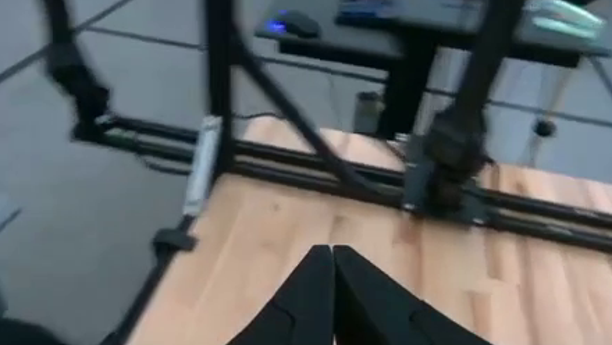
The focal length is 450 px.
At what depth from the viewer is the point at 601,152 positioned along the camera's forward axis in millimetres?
2448

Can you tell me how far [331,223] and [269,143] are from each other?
0.679 feet

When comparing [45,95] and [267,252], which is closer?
[267,252]

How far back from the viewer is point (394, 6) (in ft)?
3.820

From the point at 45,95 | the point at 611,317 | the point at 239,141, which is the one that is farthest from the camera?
the point at 45,95

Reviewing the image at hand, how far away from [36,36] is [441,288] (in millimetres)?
3135

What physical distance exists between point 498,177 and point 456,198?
156mm

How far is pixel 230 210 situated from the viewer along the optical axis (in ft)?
2.252

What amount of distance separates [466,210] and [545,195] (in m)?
0.174

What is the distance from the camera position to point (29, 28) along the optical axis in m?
2.940

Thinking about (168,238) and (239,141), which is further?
(239,141)

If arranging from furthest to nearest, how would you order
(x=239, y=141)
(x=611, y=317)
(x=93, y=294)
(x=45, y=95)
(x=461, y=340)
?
(x=45, y=95) → (x=93, y=294) → (x=239, y=141) → (x=611, y=317) → (x=461, y=340)

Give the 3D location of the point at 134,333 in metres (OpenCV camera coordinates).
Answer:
(-0.202, 0.189, 0.517)

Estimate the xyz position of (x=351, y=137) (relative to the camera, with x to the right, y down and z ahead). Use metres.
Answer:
(0.085, -0.067, 0.865)

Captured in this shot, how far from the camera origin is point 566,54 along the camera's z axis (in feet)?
3.175

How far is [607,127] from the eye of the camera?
2.662 meters

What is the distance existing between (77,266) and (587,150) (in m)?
2.517

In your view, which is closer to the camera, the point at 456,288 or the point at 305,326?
the point at 305,326

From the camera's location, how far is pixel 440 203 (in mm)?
700

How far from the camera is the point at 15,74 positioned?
2446mm

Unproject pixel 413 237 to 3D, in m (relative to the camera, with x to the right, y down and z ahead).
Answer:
(0.161, 0.097, 0.679)

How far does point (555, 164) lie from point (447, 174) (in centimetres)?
195.4

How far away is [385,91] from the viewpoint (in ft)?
3.500
